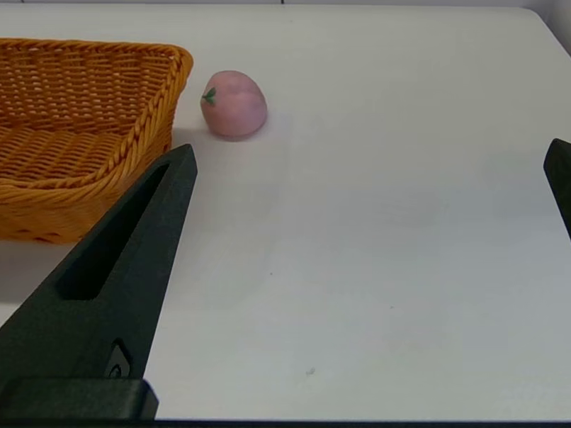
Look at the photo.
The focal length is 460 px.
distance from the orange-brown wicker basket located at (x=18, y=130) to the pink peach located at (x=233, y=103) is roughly 21.4 cm
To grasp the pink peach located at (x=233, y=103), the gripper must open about 5.7 cm.
